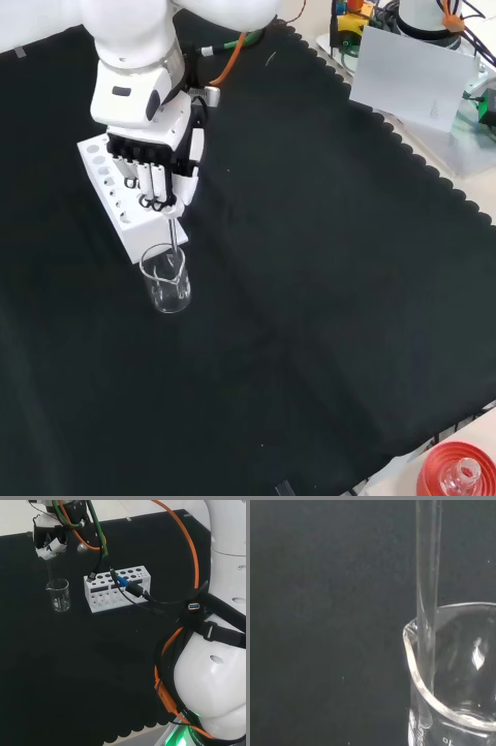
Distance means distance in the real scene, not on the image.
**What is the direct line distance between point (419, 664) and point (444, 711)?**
3.4 centimetres.

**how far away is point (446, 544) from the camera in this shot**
42.8 centimetres.

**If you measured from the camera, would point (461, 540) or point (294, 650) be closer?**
Point (294, 650).

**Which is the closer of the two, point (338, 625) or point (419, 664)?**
Point (419, 664).

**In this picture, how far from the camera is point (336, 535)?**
44.0 centimetres.

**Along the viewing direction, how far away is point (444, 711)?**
22.3 centimetres.

